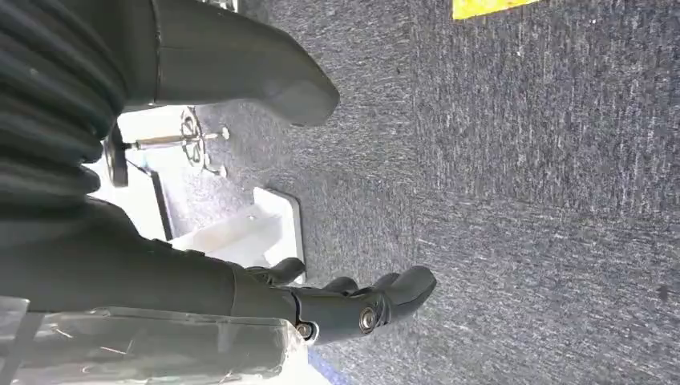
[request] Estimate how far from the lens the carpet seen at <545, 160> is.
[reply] I'd estimate 50.5 centimetres.
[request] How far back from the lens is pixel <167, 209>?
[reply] 214.3 centimetres, roughly.
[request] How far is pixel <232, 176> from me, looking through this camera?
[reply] Roughly 132.3 centimetres.
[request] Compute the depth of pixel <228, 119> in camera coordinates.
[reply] 122.8 centimetres from the camera.
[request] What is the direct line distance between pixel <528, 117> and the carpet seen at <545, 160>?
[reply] roughly 6.8 centimetres
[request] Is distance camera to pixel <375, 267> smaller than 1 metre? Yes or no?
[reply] Yes.
